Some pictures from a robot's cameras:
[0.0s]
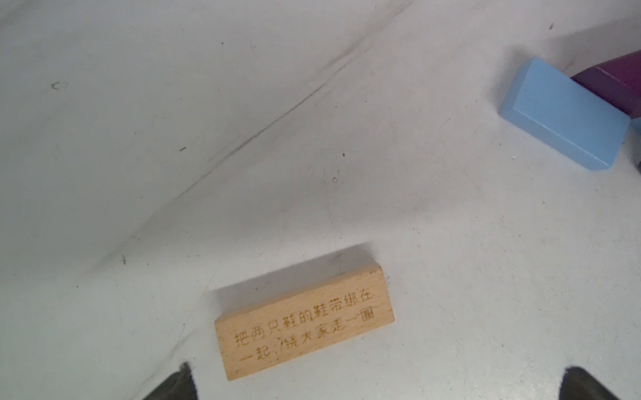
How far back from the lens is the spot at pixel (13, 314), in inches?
6.8
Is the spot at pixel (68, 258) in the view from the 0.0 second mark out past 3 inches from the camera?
Yes.
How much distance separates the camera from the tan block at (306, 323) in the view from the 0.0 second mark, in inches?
6.4
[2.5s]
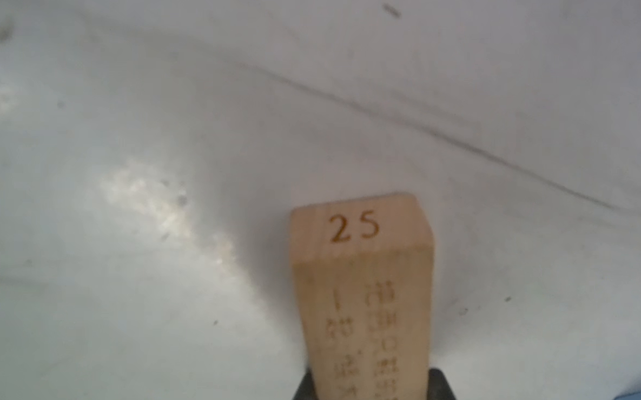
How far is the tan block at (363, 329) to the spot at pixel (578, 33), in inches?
2.5
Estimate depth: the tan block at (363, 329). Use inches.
2.8
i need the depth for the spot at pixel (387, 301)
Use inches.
2.7
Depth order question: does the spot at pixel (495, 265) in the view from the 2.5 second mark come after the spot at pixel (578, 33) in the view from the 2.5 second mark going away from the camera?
Yes.
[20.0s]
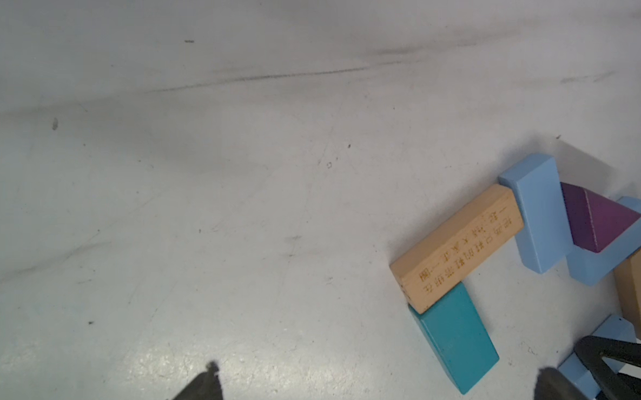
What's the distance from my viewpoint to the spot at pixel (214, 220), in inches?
6.3
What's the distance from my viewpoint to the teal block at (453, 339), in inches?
7.6
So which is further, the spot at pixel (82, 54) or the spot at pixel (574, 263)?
spot at pixel (574, 263)
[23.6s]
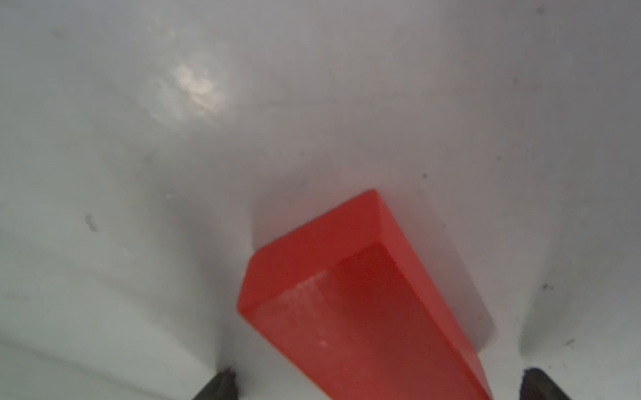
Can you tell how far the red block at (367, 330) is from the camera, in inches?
2.8
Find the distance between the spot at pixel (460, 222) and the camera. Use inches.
2.9
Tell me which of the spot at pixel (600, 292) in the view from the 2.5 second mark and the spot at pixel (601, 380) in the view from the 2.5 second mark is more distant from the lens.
spot at pixel (601, 380) in the view from the 2.5 second mark
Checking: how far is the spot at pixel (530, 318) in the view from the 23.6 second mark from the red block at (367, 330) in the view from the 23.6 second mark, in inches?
1.9
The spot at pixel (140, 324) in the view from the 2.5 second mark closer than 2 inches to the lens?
No.
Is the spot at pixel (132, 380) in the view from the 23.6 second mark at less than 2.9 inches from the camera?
No.
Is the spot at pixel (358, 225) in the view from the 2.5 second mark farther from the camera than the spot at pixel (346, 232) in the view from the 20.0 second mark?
No.
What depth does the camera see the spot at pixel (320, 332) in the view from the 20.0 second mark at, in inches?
7.3
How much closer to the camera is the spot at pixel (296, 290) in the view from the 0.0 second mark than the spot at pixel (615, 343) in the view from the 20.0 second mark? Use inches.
2.2
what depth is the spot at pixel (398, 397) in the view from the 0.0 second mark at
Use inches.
7.0
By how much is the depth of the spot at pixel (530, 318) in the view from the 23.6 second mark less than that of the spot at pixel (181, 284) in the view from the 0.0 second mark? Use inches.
3.3
